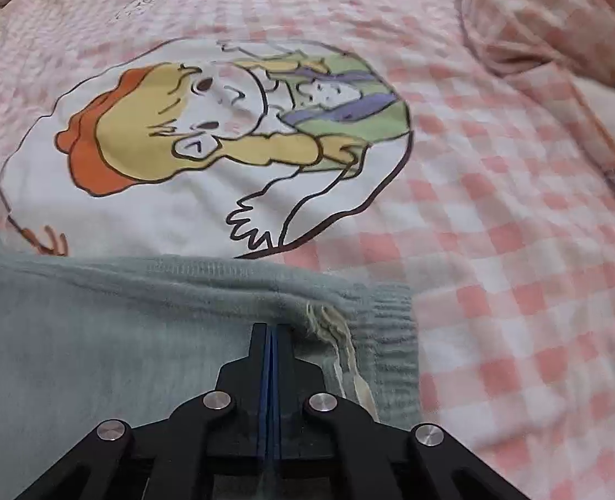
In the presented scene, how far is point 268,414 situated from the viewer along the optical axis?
0.263 ft

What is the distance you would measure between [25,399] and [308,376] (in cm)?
12.3

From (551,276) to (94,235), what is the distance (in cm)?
24.3

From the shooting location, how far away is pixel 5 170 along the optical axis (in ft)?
0.64

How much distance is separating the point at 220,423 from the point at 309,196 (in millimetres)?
125

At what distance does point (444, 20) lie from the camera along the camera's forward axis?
1.145 ft

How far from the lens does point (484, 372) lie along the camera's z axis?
0.12 meters

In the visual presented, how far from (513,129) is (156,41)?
1.223 ft

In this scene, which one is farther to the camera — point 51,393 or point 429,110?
point 429,110

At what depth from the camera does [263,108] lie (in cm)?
22.3

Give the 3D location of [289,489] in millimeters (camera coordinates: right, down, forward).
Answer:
(-4, 74, 86)

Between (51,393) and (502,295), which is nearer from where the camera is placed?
(51,393)

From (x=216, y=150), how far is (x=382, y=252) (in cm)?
11.8

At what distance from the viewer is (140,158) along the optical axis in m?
0.19

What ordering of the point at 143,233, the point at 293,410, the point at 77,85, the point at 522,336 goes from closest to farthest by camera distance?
the point at 293,410 < the point at 522,336 < the point at 143,233 < the point at 77,85

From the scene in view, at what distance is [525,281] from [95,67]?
0.44 m

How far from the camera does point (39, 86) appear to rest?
0.930ft

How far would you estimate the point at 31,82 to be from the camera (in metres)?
0.29

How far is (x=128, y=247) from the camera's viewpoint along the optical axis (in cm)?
15.5

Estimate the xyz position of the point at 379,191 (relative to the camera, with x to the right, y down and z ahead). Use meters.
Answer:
(0.038, -0.031, 0.175)

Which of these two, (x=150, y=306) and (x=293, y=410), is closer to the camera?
(x=293, y=410)

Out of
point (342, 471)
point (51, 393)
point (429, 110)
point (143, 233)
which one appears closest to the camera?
point (342, 471)

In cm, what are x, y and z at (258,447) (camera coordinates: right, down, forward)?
(-1.0, 4.5, 6.7)
